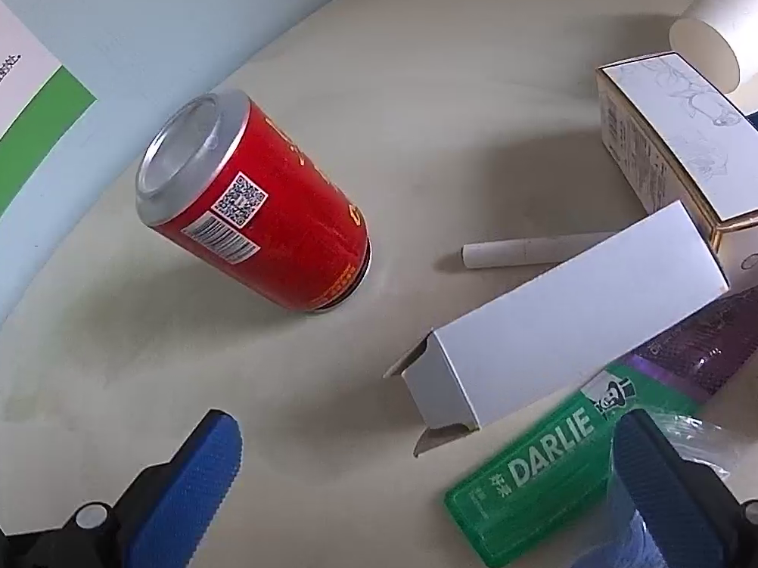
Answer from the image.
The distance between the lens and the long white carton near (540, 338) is 141 mm.
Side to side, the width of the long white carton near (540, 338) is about 36 mm.
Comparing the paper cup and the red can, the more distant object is the paper cup.
